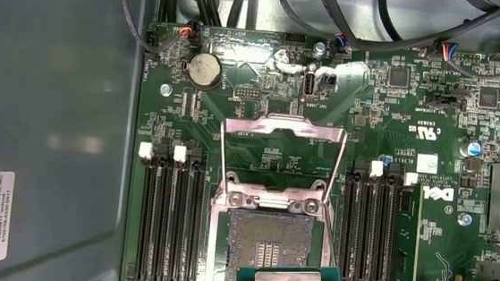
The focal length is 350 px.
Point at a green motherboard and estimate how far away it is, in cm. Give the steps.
Position in the image: (408, 114)
Edges: (130, 185), (487, 213)
Span in pixels = sqrt((487 - 130)^2 + (213 - 185)^2) = 358 px
Actual span: about 22.5 cm
Depth = focal length * actual span / span in pixels = 350 * 22.5 / 358 = 22.0 cm
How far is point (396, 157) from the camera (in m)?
0.223
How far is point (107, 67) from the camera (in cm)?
18.4
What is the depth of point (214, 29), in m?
0.226
